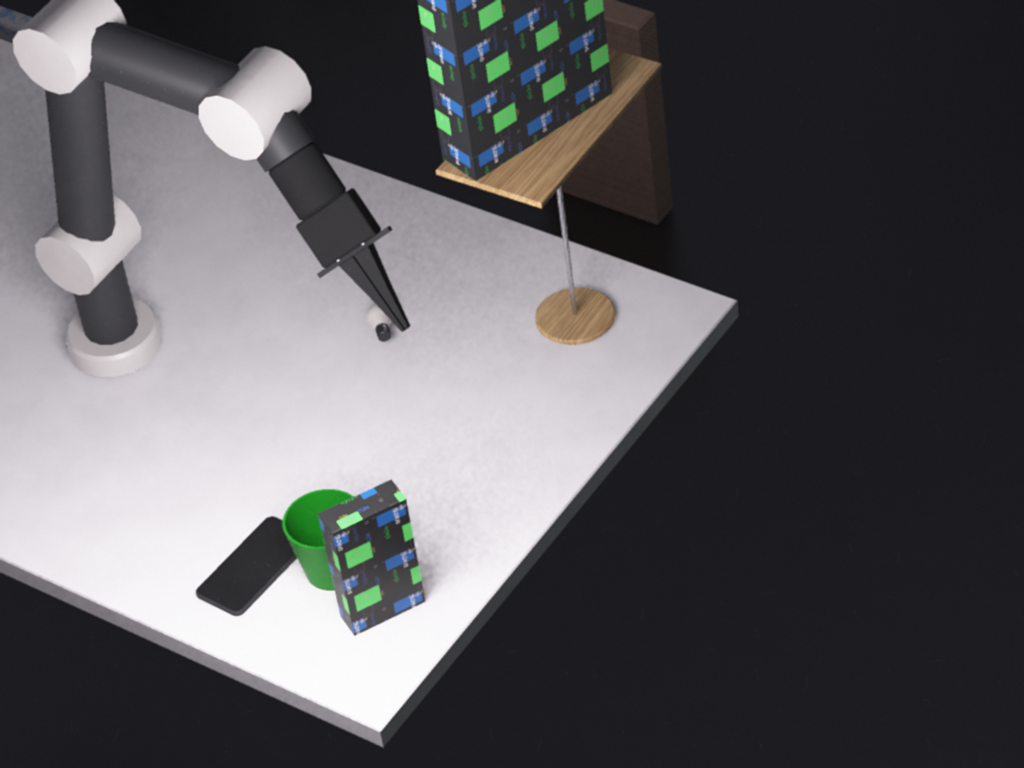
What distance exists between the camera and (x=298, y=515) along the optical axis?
3.509 meters

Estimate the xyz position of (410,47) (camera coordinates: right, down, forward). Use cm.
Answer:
(-18.4, -61.1, 567.7)

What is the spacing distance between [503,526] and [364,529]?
0.796 feet

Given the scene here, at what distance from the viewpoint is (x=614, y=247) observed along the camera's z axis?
5.230 metres

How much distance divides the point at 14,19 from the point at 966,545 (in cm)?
177.0

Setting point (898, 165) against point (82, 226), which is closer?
point (82, 226)

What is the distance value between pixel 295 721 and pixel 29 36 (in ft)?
4.751

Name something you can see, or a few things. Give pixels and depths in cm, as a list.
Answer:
- phone (249, 569): 353.9 cm
- box (372, 557): 339.8 cm

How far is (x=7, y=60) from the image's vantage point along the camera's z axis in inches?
168.56

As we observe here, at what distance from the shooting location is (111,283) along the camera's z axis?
373.4 centimetres

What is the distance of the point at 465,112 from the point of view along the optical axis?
11.261 ft

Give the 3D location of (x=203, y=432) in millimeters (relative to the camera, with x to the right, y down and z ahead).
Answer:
(-367, 58, 3718)

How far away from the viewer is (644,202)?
5236 mm

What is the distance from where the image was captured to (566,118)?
355.3cm

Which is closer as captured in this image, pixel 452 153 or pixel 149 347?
pixel 452 153

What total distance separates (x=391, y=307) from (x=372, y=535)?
270 millimetres

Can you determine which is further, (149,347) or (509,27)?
(149,347)

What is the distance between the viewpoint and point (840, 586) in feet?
15.220
